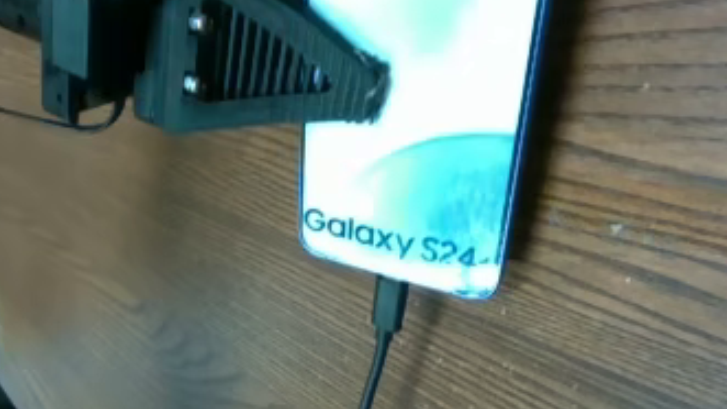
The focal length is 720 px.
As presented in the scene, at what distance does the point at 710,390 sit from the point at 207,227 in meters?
0.281

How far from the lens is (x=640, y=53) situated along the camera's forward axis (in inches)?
8.43

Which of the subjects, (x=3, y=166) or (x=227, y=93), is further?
(x=3, y=166)

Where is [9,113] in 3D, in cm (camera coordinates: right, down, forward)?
(-34.5, -8.9, 67.5)

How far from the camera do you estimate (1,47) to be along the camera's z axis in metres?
0.692

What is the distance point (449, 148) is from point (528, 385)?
0.088 meters

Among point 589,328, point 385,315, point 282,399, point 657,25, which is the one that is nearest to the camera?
point 657,25

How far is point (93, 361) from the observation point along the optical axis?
0.582 metres

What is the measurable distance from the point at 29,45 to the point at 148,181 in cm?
25.7

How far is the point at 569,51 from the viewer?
230 millimetres

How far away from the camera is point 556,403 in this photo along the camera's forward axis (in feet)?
0.792

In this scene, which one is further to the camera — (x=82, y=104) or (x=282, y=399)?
(x=282, y=399)

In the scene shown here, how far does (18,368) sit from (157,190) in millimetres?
461

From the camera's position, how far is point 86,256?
0.568 m

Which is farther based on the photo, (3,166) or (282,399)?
(3,166)

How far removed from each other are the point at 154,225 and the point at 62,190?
0.587 feet

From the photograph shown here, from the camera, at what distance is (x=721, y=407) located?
0.202 meters

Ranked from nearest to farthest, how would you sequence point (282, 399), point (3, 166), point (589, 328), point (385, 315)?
point (589, 328) < point (385, 315) < point (282, 399) < point (3, 166)

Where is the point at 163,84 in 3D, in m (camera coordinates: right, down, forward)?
(-0.066, -0.039, 0.233)

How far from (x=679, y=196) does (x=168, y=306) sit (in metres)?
0.341

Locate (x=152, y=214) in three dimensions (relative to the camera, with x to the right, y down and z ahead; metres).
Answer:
(-0.140, 0.007, 0.465)

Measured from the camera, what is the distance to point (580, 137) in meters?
0.230

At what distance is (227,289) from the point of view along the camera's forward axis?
1.315 ft
